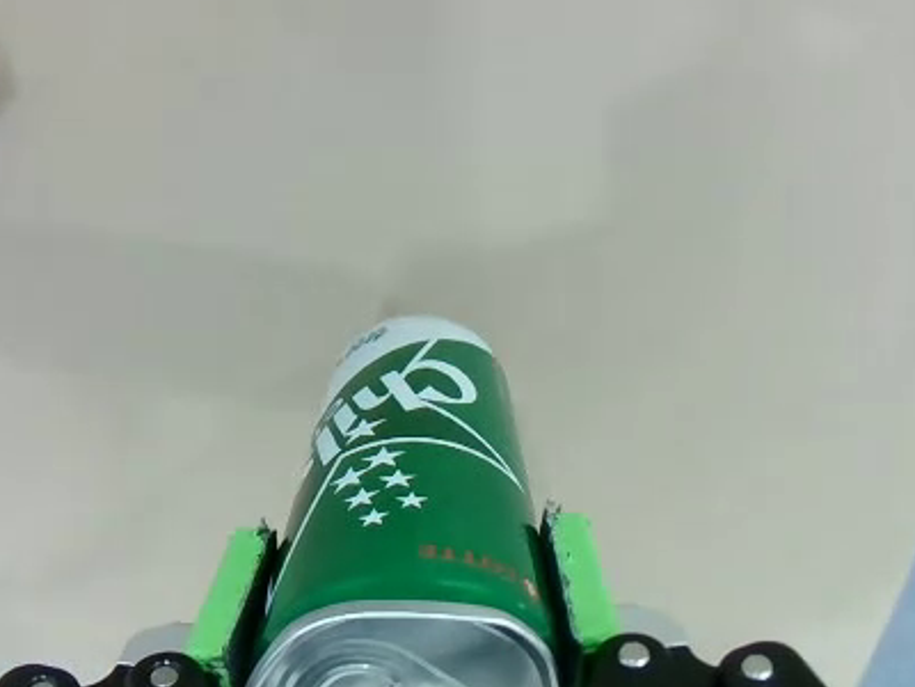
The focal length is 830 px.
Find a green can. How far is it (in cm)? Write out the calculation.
Location: (406, 454)
Endpoints: (282, 563), (540, 563)
Apparent size = 540 - 282 = 258 px
Physical size ≈ 3.9 cm
Depth = focal length · physical size / apparent size = 830 · 3.9 / 258 = 12.5 cm
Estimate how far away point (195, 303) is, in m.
0.270
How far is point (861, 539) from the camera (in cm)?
27.2
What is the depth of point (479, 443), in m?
0.147
